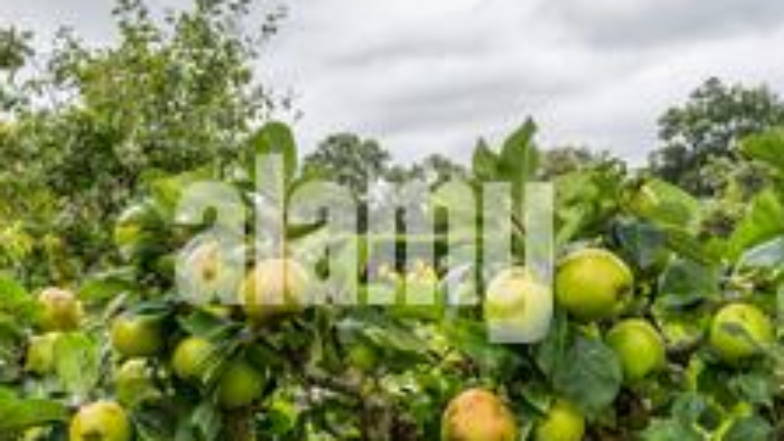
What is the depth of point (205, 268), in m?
1.070
